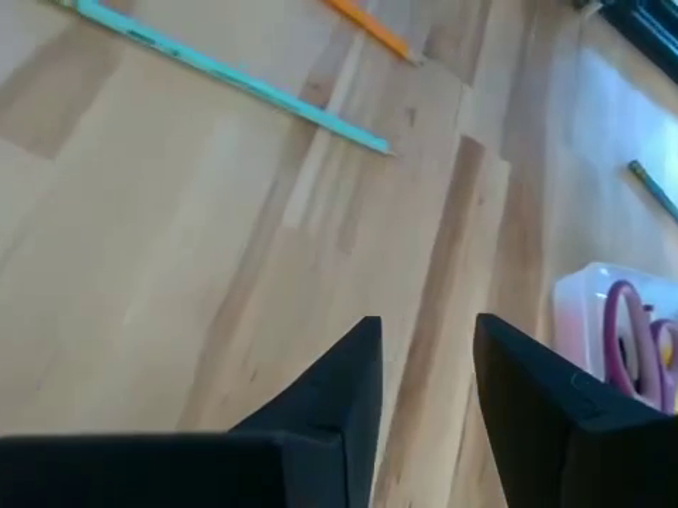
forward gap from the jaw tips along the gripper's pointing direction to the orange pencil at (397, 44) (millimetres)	218
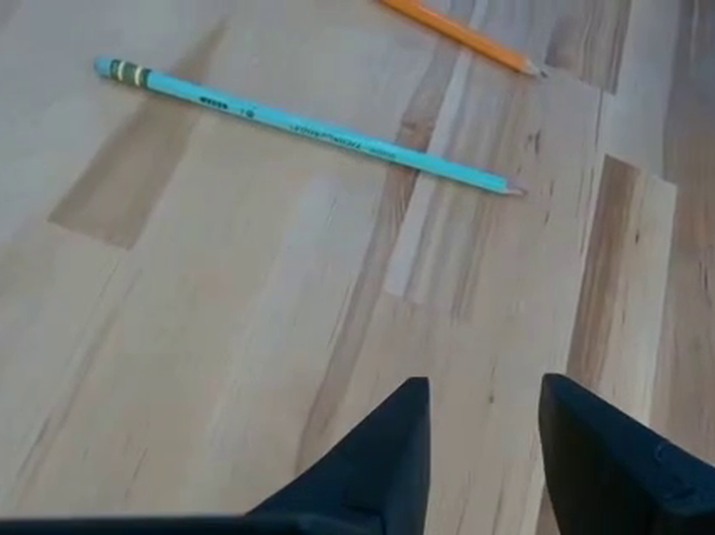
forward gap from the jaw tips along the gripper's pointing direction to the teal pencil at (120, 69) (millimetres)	139
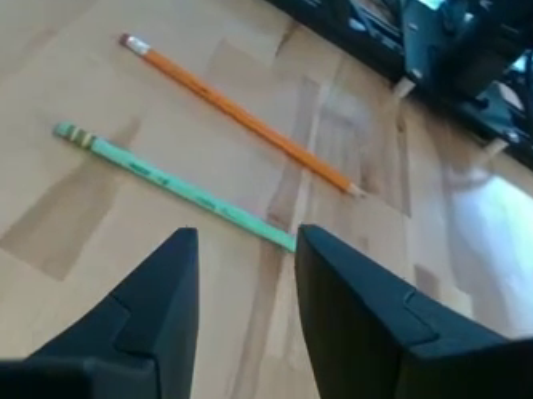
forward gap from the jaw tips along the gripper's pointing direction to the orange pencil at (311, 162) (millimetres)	221
